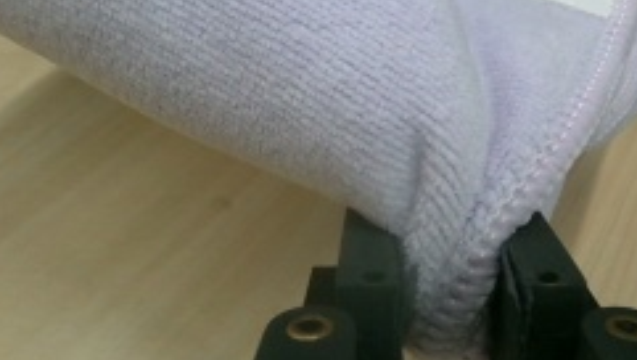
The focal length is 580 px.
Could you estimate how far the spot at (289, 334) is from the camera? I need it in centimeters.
About 6.9 centimeters.
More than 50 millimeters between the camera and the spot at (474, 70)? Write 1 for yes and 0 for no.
1
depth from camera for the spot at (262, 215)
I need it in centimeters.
Estimated at 19.7 centimeters.
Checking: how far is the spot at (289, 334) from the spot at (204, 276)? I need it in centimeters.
It comes to 11.8 centimeters.
